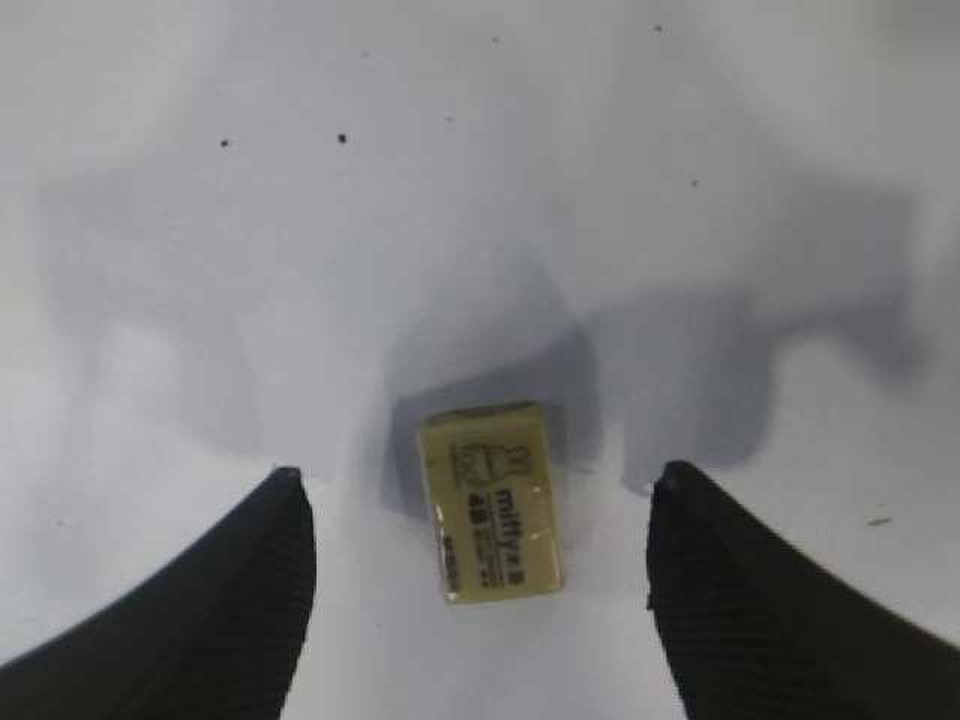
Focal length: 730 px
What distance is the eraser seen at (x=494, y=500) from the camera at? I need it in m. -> 0.124m
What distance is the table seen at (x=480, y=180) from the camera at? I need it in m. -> 0.127m
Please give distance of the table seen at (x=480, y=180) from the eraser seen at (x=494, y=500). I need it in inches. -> 2.1in
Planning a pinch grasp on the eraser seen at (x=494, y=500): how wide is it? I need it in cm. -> 2.1cm
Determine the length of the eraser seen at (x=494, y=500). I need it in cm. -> 3.3cm
